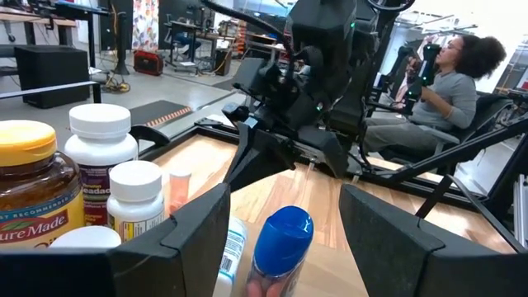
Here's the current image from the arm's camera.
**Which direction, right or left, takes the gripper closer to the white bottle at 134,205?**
left

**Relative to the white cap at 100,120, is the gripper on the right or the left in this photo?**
right

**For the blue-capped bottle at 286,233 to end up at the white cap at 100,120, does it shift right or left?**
left

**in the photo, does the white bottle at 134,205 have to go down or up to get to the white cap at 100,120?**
up

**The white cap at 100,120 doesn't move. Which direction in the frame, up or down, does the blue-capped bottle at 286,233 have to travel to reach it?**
up

